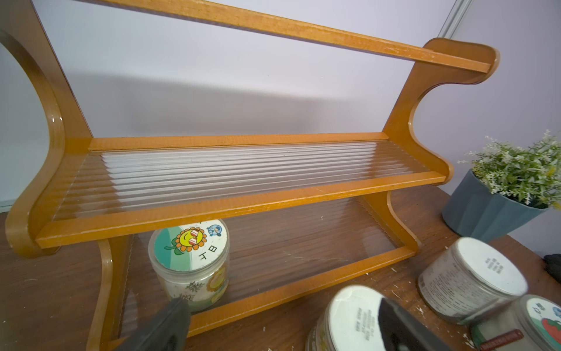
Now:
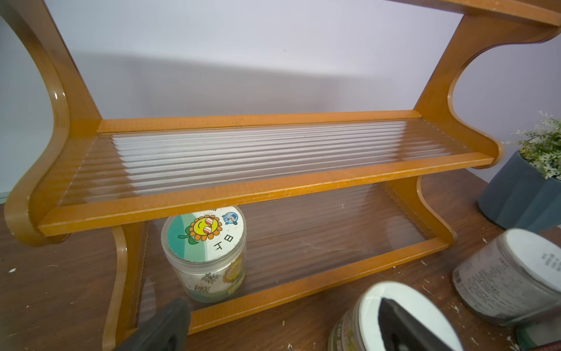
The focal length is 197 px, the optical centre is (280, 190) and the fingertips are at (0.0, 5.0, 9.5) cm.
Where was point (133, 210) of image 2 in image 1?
[126, 224]
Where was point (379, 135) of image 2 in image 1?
[352, 155]
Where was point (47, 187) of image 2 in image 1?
[43, 203]
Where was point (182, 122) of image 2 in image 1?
[170, 141]
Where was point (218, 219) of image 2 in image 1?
[203, 231]
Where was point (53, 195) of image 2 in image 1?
[48, 211]
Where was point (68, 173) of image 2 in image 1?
[62, 189]
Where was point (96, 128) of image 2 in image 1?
[87, 146]
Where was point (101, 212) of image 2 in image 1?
[95, 226]
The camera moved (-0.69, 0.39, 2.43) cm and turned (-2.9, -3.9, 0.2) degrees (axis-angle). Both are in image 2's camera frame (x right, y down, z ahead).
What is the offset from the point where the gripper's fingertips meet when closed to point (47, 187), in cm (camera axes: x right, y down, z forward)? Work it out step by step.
Match in image 1: (43, 203)
Lens distortion: small
Without the rotation = (43, 203) rotated by (2.9, 3.9, -0.2) degrees = (74, 193)
Parallax in x = 74 - 47 = 27 px
Pixels from centre = 74 - 280 = -206 px
Depth = (focal length × move right - pixels from centre × move ahead) / parallax = (197 × (-0.69) - (-206) × 2.43) / 27 = (-135.93 - (-500.58)) / 27 = 364.65 / 27 = 13.5 cm
Right of the camera = (x - centre x) × depth / focal length = (47 - 280) × 13.5 / 197 = -16.0 cm
Down from the camera = (y - centre y) × depth / focal length = (187 - 190) × 13.5 / 197 = -0.2 cm
Offset = (right, down, depth) - fingertips = (-16.0, -0.2, 13.5) - (0.0, 5.0, 9.5) = (-16.0, -5.2, 4.0) cm
If I closed now, would that point be between the fingertips? no
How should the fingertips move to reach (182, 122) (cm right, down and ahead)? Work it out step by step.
Match in image 1: (170, 141)
Lens distortion: small, but non-square pixels can throw off triangulation
Depth by eye ≈ 23.9 cm
Right of the camera ≈ -11.9 cm
Down from the camera ≈ -7.7 cm
Offset = (right, down, depth) - fingertips = (-11.9, -7.7, 23.9) - (0.0, 5.0, 9.5) = (-11.9, -12.7, 14.4) cm
If I closed now, would that point be between the fingertips? no
